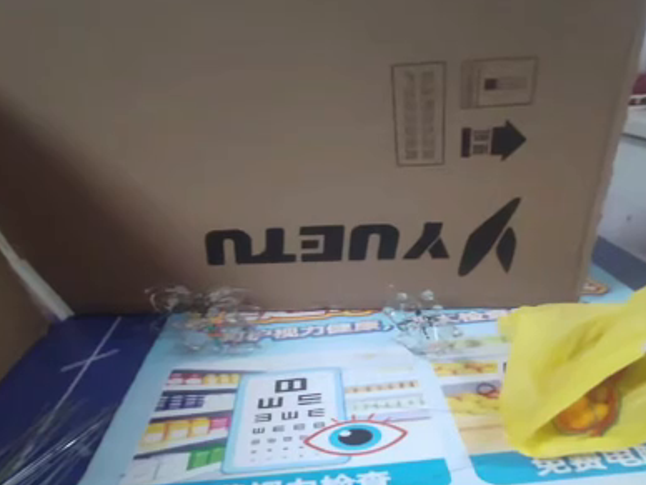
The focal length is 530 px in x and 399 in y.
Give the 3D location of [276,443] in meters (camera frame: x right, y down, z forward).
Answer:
(-0.041, 0.221, 0.404)

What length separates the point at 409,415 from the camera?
1.384 ft

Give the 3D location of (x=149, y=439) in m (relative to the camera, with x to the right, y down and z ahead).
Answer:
(-0.154, 0.228, 0.434)

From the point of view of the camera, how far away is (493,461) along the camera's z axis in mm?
349

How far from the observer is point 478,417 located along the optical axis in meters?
0.405

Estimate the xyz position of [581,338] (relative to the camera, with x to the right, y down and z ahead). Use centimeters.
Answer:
(23.4, 11.2, 44.5)

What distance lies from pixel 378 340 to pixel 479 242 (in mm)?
182

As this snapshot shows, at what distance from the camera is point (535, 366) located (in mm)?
432

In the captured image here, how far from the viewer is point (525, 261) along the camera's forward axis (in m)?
0.585

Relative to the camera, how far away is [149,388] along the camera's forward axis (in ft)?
1.700

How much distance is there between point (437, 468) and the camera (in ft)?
1.154

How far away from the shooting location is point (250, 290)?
676mm

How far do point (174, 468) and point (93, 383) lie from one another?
20.1cm

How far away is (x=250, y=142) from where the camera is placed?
578 millimetres
